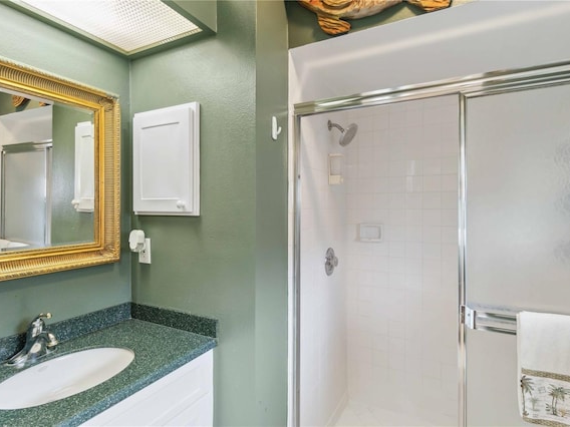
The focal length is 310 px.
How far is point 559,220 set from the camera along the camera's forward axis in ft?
3.64

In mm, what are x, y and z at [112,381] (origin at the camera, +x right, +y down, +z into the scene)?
(-546, 535, 1002)

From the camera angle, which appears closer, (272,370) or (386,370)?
(272,370)

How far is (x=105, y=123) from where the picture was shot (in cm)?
147

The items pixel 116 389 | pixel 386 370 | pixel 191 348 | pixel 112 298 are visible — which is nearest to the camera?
pixel 116 389

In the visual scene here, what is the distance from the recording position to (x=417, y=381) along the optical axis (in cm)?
216

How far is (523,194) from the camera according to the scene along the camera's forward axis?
117 centimetres

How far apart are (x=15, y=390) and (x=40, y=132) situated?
94 centimetres

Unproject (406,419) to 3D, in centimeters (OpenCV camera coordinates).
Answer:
(87, 146, 215)

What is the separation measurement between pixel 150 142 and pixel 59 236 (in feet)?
1.80

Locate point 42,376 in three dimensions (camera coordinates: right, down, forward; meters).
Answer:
(-0.86, 0.58, 1.13)

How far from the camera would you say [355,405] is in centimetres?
231

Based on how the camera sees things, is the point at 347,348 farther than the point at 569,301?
Yes

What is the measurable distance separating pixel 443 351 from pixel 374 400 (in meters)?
0.65

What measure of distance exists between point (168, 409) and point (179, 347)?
0.21 metres

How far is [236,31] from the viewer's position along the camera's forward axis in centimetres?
131

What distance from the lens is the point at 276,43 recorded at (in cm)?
140

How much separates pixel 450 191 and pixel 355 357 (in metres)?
1.42

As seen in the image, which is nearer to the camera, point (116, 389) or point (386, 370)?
point (116, 389)

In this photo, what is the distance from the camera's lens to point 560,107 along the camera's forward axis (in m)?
1.11

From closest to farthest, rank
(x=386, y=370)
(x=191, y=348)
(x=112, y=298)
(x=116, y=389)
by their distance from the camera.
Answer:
1. (x=116, y=389)
2. (x=191, y=348)
3. (x=112, y=298)
4. (x=386, y=370)

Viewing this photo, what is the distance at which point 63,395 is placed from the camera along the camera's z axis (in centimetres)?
114

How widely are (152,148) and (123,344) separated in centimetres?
86
